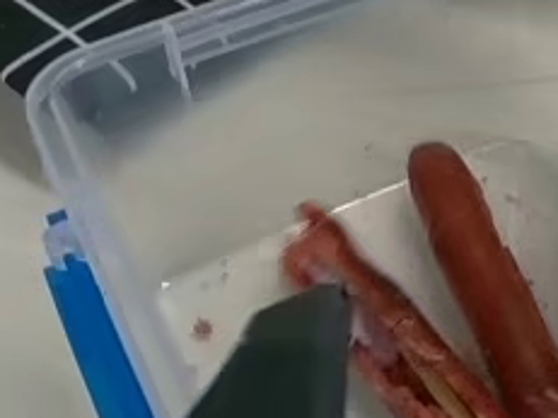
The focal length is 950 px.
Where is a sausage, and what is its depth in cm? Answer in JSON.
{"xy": [486, 279], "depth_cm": 20.6}
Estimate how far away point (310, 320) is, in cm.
9.2
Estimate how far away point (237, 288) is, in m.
0.229
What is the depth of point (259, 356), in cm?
8.6
